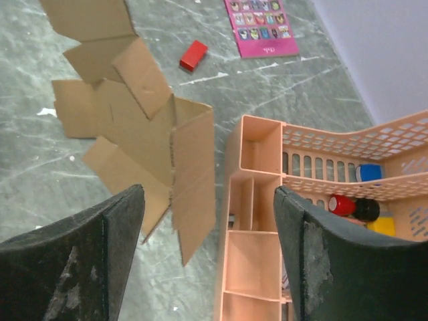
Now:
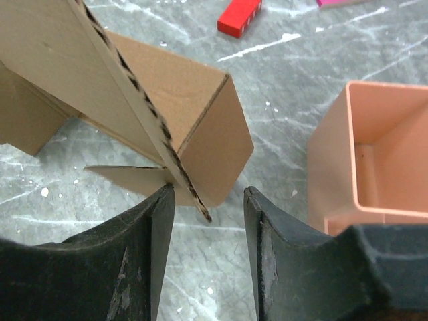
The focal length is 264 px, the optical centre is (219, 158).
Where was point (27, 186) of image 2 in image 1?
[59, 154]
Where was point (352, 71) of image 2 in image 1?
[254, 100]
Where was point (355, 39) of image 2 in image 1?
[258, 81]
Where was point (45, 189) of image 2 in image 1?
[72, 156]
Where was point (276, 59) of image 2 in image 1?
[213, 88]
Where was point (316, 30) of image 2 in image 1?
[237, 72]
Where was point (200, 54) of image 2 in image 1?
[168, 79]
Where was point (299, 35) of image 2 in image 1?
[228, 74]
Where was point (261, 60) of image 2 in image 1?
[204, 87]
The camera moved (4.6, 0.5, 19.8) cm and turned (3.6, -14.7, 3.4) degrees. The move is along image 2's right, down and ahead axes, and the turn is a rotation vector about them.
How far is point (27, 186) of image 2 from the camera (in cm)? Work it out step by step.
Match in image 1: (59, 154)
Lens distortion: small
Corrected for the turn = (59, 154) rotated by (-3.6, 14.7, -3.4) degrees = (141, 177)
Parallax in x = 141 - 27 = 114 px
Pixels from centre = 141 - 219 = -78 px
Depth = (focal length * move right - pixels from centre * move ahead) / parallax = (264 * 4.6 - (-78) * 19.8) / 114 = (1214.4 - (-1544.4)) / 114 = 2758.8 / 114 = 24.2 cm
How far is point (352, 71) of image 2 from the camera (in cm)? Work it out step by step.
Match in image 1: (254, 100)
Lens distortion: small
Corrected for the turn = (254, 100) rotated by (-3.6, 14.7, -3.4) degrees = (323, 110)
Parallax in y = 110 - 71 = 39 px
Pixels from centre = 110 - 158 = -48 px
Depth = (focal length * move down - pixels from centre * move ahead) / parallax = (264 * 0.5 - (-48) * 19.8) / 39 = (132 - (-950.4)) / 39 = 1082.4 / 39 = 27.8 cm
